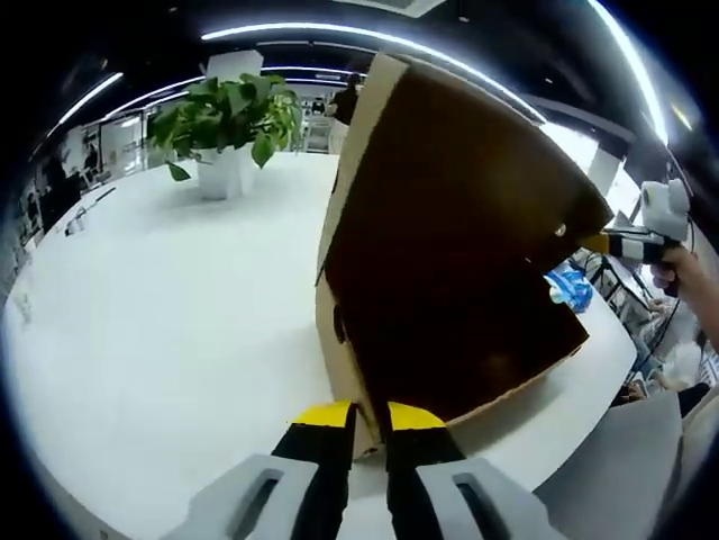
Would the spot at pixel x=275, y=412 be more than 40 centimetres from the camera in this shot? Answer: no
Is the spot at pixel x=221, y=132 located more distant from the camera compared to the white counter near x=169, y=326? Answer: yes
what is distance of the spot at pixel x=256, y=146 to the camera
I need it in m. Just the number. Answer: 0.331
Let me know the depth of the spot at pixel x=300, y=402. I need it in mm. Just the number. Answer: 183
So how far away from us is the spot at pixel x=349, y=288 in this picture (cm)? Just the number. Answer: 21.7
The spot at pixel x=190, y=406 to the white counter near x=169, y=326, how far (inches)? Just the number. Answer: 4.1
